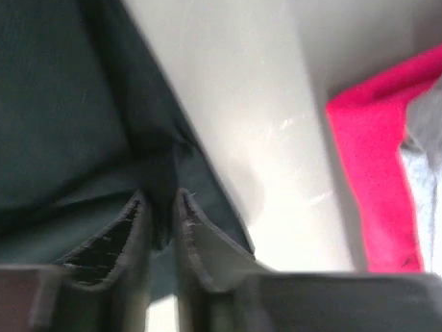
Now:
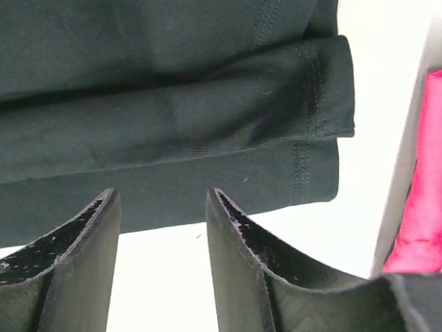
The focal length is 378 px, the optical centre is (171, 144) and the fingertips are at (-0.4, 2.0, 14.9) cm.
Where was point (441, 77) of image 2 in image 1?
[339, 108]
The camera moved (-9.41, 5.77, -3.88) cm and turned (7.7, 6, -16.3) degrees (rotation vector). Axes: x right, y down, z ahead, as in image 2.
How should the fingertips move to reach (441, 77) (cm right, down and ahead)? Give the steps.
In image 1: (339, 108)
Lens distortion: small
Without the rotation = (339, 108) rotated by (-7.7, -6, 16.3) degrees = (291, 200)
Shift in x = 291 - 441 = -150 px
Pixels from centre = 291 - 171 = 120 px
Depth = (focal length × move right - pixels from centre × move ahead) / shift = (378 × (-9.41) - 120 × (-3.88)) / (-150) = (-3556.98 - (-465.6)) / (-150) = -3091.38 / (-150) = 20.6 cm
Right of the camera ≈ 14.9 cm
Down from the camera ≈ -3.7 cm
From the fingertips = (right, down, depth) - fingertips = (14.9, -3.7, 20.6) - (-0.4, 2.0, 14.9) = (15.3, -5.7, 5.7) cm
Would closing now pinch that exact spot? no
